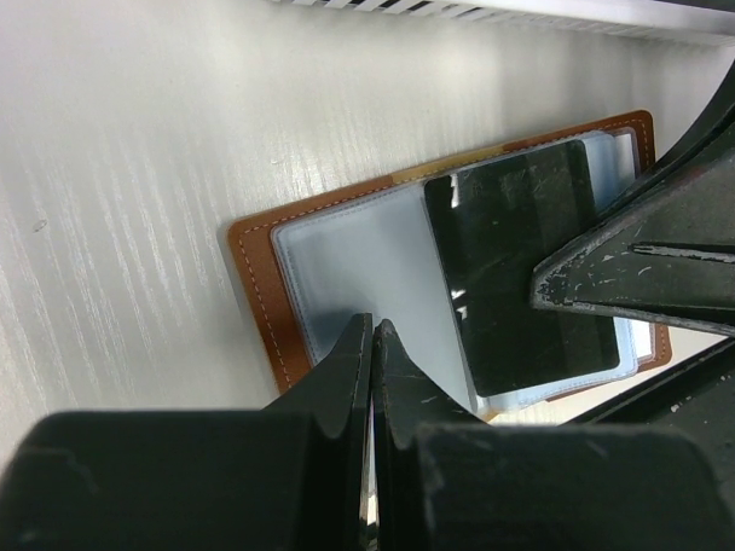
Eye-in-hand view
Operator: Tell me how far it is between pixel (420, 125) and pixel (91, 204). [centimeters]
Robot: 10.3 centimeters
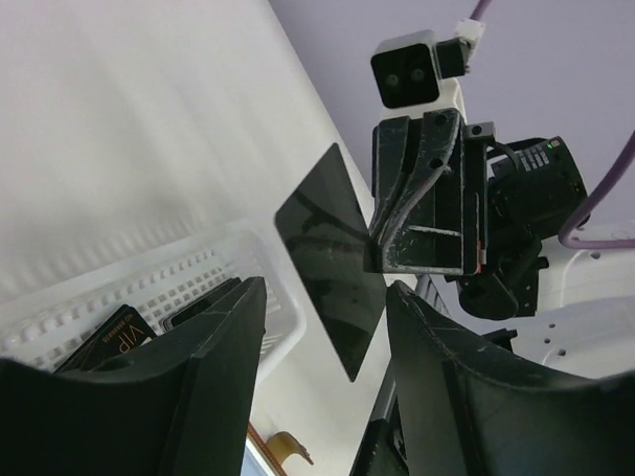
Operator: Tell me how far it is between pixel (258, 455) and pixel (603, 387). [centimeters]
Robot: 29.9 centimeters
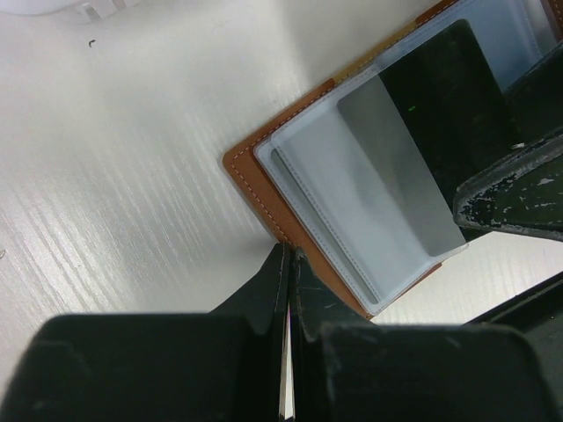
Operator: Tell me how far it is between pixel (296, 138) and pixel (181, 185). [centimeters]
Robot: 5.0 centimeters
